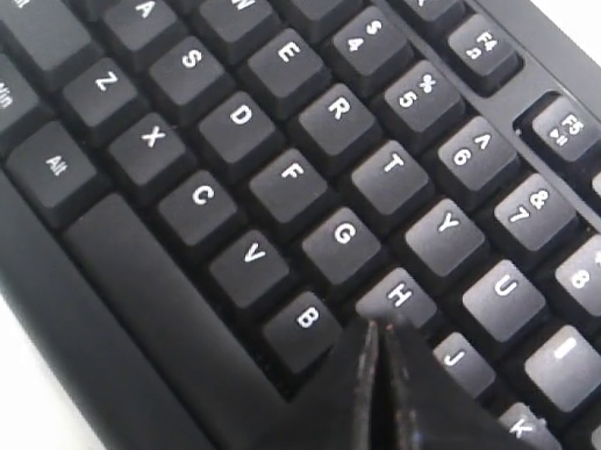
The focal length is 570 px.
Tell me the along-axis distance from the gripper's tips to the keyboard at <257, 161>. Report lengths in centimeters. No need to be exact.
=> The keyboard at <257, 161>: 3 centimeters.
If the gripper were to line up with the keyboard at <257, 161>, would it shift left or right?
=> Left.
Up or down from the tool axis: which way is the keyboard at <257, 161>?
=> It's up in the gripper's frame.
